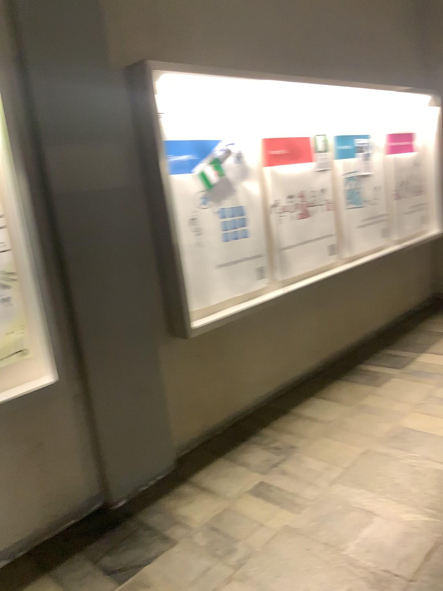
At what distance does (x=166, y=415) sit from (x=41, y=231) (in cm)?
121

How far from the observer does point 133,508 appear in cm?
253

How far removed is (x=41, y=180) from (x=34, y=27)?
2.04 ft

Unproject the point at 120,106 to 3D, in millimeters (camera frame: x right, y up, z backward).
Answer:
(-497, 904, -2441)

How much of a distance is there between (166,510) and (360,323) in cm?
245

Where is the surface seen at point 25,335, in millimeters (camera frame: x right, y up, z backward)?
(-863, -202, -2182)

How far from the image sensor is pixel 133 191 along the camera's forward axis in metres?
2.47

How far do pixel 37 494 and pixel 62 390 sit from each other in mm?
501

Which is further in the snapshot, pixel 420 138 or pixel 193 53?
pixel 420 138

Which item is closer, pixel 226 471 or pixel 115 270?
pixel 115 270

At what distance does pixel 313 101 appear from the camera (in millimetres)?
3502

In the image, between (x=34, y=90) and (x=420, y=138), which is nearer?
(x=34, y=90)

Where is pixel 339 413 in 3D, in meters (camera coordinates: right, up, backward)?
(0.78, -0.81, -3.22)

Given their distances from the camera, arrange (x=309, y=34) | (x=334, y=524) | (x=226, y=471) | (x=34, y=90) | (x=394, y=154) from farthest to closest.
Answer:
(x=394, y=154), (x=309, y=34), (x=226, y=471), (x=334, y=524), (x=34, y=90)

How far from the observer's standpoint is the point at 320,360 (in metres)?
3.91

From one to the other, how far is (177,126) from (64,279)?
45.1 inches

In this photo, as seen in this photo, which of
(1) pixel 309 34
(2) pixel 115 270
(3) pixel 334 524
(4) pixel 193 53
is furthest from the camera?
(1) pixel 309 34

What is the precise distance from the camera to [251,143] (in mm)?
3199

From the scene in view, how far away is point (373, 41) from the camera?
4.08 metres

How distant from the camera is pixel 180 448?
9.59 feet

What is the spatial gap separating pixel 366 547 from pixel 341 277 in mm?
2293

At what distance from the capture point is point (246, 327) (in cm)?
331

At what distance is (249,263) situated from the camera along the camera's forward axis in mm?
3291
